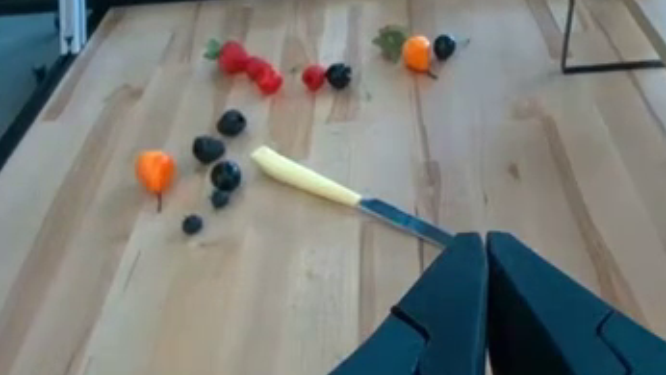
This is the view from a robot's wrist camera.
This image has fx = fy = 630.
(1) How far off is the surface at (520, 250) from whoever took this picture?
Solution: 9.3 cm
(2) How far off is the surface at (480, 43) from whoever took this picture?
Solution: 64.8 cm
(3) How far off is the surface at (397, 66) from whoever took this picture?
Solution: 63.6 cm
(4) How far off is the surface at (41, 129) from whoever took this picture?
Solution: 63.4 cm
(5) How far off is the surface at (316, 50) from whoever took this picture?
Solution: 67.9 cm
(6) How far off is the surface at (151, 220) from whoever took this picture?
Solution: 51.8 cm
